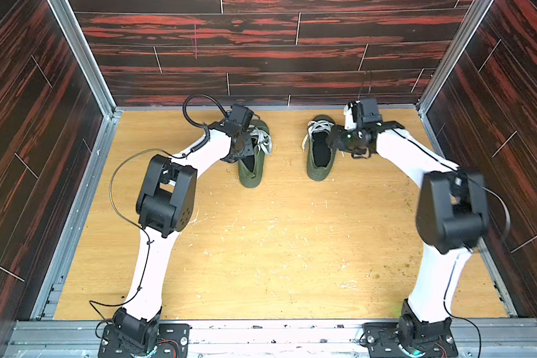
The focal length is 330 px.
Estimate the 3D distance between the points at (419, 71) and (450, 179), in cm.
70.0
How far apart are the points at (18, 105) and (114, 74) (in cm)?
38.5
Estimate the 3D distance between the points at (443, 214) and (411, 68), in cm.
74.2
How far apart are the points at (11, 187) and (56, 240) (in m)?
0.26
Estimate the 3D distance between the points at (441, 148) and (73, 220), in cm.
124.5
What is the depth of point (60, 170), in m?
0.95
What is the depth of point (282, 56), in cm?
104.9
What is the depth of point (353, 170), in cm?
104.5
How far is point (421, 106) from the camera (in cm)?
124.0
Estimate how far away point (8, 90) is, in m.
0.75
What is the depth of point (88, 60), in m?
1.06
